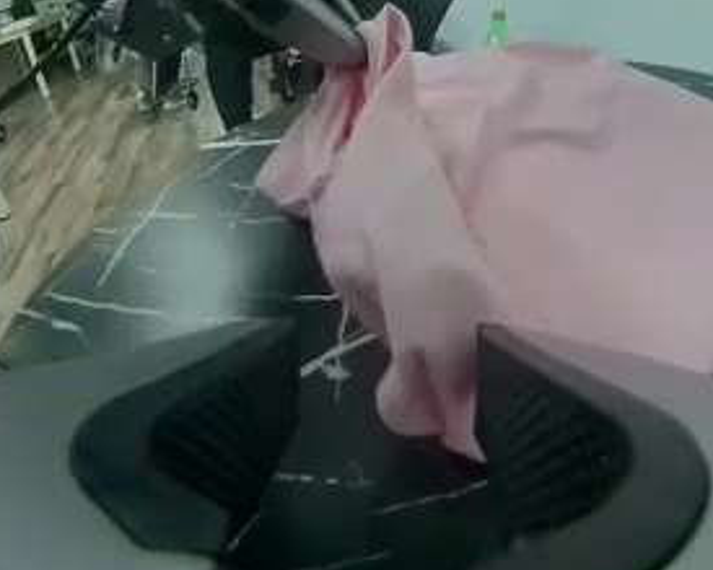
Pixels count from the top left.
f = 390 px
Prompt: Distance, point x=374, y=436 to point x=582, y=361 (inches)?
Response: 4 inches

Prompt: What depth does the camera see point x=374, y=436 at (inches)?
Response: 6 inches

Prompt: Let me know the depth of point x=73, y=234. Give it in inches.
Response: 60 inches

